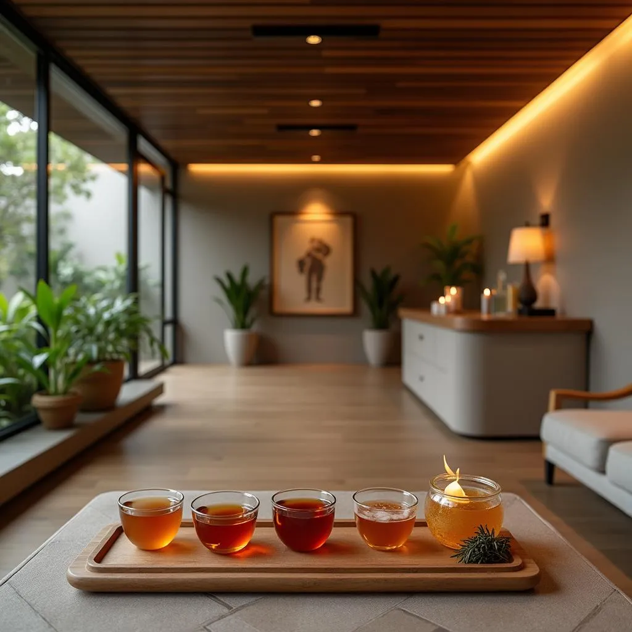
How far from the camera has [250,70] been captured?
440 cm

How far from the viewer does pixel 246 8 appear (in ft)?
11.3

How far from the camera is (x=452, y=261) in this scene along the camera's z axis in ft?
23.7

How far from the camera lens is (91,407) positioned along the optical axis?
13.1ft

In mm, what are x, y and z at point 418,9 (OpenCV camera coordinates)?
(574, -1722, 3443)

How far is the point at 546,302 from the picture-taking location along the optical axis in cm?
489

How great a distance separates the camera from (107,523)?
1.10 metres

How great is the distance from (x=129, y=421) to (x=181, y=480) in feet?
5.16

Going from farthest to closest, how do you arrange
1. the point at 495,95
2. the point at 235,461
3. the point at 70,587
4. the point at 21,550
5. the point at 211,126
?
the point at 211,126 > the point at 495,95 > the point at 235,461 > the point at 21,550 > the point at 70,587

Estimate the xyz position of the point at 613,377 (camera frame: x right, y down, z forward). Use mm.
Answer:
(1831, 378, 3770)

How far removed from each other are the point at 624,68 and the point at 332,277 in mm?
4828

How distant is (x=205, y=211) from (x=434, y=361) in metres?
4.40

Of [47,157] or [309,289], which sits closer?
[47,157]

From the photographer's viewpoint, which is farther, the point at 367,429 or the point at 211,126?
the point at 211,126

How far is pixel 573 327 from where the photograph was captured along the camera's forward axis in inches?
157

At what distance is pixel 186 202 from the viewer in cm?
802

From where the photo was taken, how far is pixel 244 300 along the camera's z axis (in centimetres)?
767

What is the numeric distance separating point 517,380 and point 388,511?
3204 millimetres

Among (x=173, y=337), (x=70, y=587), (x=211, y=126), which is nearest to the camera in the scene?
(x=70, y=587)

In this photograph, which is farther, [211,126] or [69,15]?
[211,126]

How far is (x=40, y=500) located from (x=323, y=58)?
3.21 metres

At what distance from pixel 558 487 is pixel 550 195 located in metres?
2.62

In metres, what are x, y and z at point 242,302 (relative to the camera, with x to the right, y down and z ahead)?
(-0.91, -0.17, 7.66)
